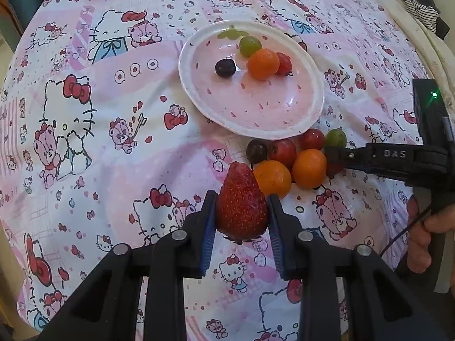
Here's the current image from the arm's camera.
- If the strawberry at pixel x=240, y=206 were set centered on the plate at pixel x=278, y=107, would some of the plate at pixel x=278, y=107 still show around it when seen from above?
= yes
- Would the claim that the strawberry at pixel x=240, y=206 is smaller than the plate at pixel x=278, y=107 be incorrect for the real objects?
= no
